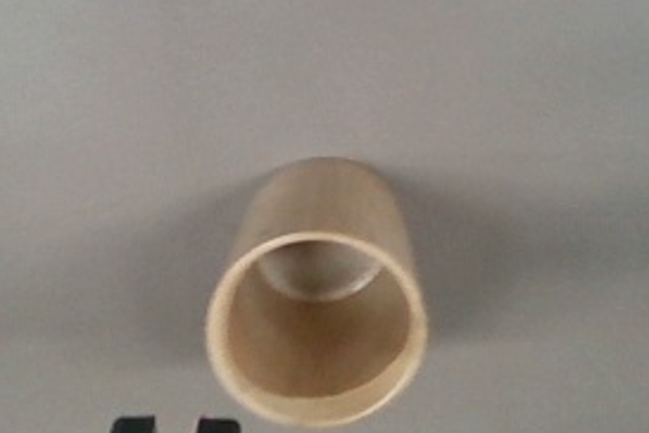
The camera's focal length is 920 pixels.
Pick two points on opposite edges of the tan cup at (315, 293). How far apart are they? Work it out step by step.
True span ≈ 8.2 cm
Edges: (208, 321), (413, 269)
Span in the image = sqrt((413 - 208)^2 + (321 - 269)^2) = 211 px
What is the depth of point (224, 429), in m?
0.15
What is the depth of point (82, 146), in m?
0.48
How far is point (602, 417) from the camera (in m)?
0.48
